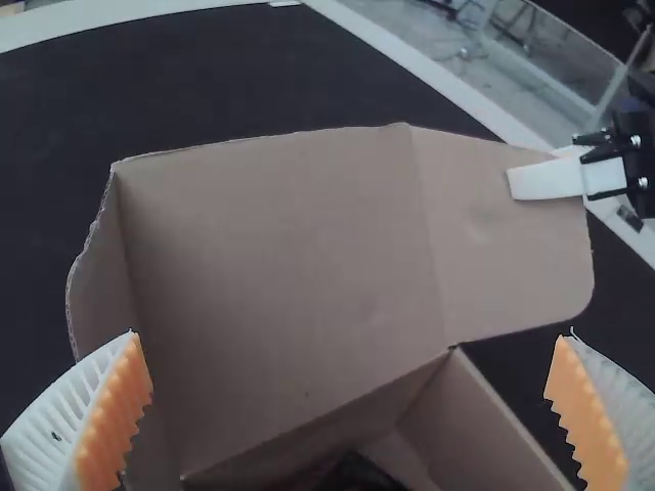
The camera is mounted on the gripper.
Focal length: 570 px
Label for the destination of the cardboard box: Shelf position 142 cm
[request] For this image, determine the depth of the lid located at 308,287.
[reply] Maybe 24.8 centimetres.
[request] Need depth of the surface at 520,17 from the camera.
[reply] Maybe 417.8 centimetres.
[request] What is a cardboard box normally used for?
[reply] It is normally used for storing, packing or shipping items.
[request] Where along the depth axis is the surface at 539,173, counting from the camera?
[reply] Depth: 26.8 centimetres.
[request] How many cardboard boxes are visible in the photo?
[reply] There is one cardboard box.
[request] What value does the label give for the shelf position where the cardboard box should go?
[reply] 142 cm
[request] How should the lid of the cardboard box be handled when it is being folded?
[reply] It should be moved gently along its crease so that the cardboard does not tear or bend elsewhere.
